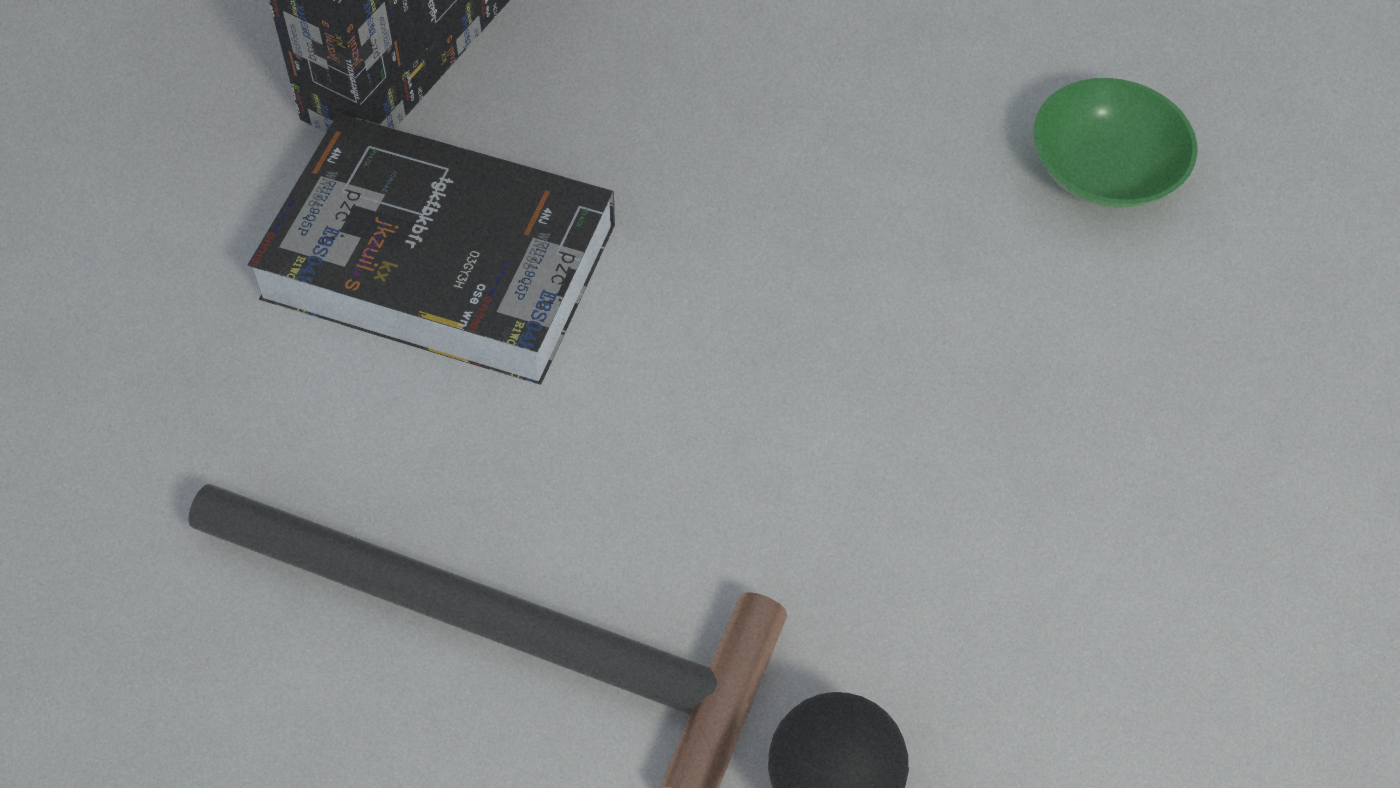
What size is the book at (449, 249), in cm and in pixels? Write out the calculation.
Physical span ≈ 17.8 cm
Edges: (286, 200), (584, 290)
Span in the image = √((584 - 286)² + (290 - 200)²) = 311 px
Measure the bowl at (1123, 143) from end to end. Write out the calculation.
Physical span ≈ 9.6 cm
Edges: (1035, 143), (1196, 143)
Span in the image = 1196 - 1035 = 161 px
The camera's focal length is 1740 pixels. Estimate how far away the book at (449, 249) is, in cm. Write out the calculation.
Distance from the camera = focal length · physical span / span in the image = 1740 · 17.8 / 311 = 99.6 cm
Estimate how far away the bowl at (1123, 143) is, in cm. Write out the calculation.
Distance from the camera = focal length · physical span / span in the image = 1740 · 9.6 / 161 = 103.8 cm
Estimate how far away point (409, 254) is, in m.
0.982
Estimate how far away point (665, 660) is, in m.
0.864
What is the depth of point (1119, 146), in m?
1.074
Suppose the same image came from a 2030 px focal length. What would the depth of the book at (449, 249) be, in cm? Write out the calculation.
Distance from the camera = focal length · physical span / span in the image = 2030 · 17.8 / 311 = 116.2 cm
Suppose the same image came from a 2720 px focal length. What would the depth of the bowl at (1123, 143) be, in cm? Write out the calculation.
Distance from the camera = focal length · physical span / span in the image = 2720 · 9.6 / 161 = 162.2 cm
